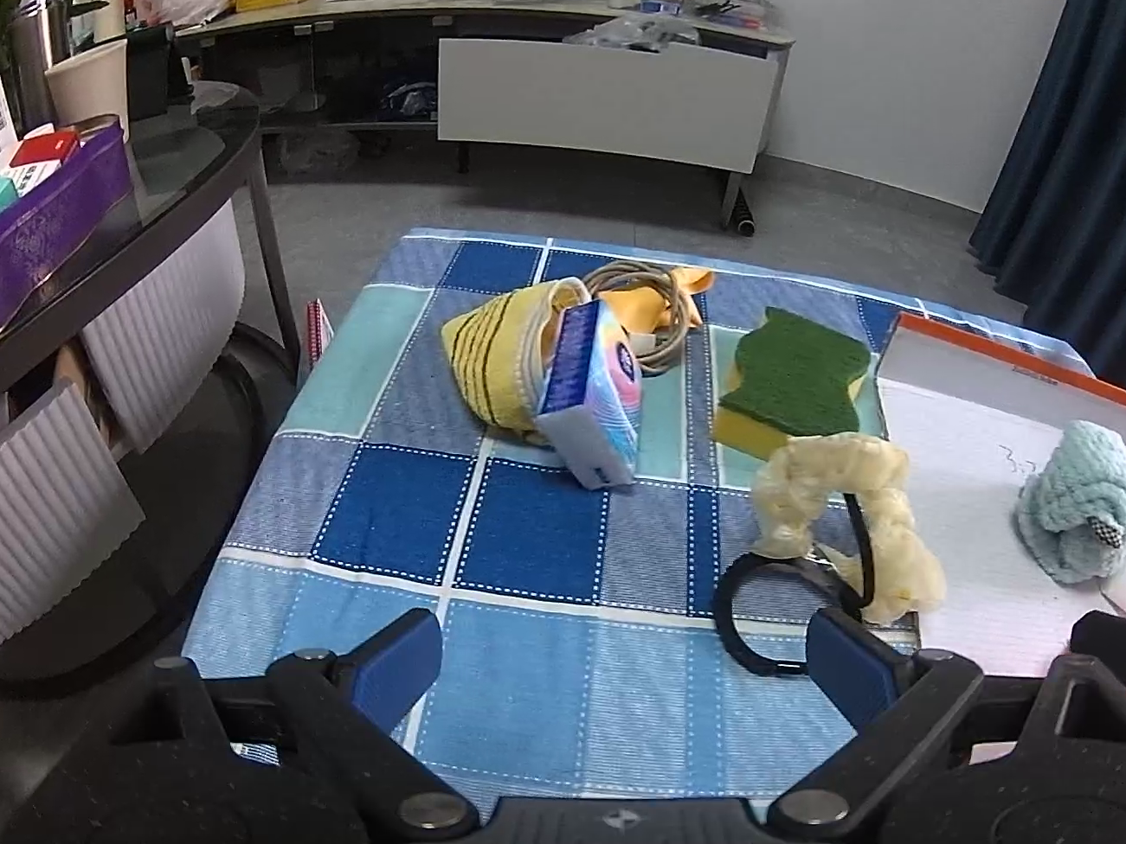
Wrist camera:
Suppose the tissue pack at (592, 400) leans over sideways onto the sponge at (799, 374). Which side of the tissue pack at (592, 400) should be propped, left or right, camera's view?
right
If you covered the left half of this photo with your hand, would most of the light-blue towel at (1077, 509) still be visible?
yes
If this photo were flipped top to bottom, would the yellow pouch at (500, 346) appear to the left or right of the sponge at (799, 374)?
left
In standard image coordinates, is the x value of the light-blue towel at (1077, 509) greater than half the image width?
yes
